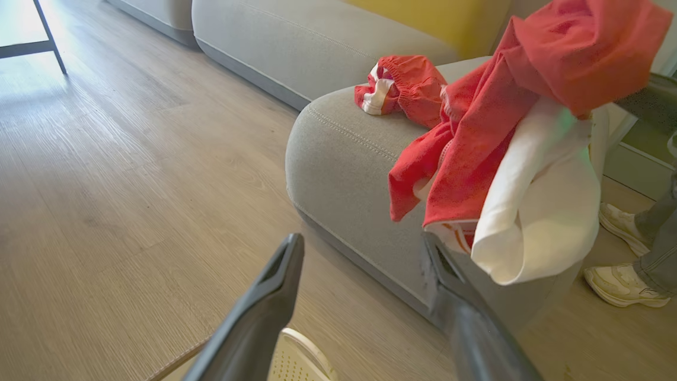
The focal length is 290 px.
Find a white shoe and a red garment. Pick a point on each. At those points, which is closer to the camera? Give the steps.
White shoe: pixel (616, 283), depth ≈ 76.7 cm
Red garment: pixel (405, 81), depth ≈ 49.6 cm
Compare the depths: 49.6 < 76.7
Closer to the camera: red garment
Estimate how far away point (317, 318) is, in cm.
60.1
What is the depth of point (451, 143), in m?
0.209
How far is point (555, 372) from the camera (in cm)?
59.9
